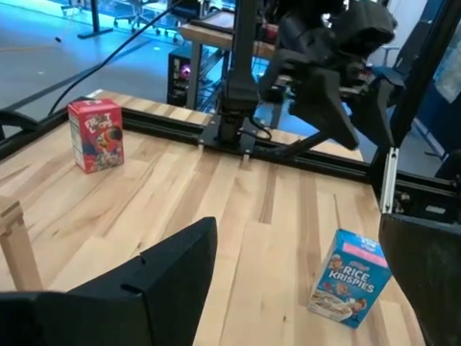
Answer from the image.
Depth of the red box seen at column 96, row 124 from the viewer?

54.1 centimeters

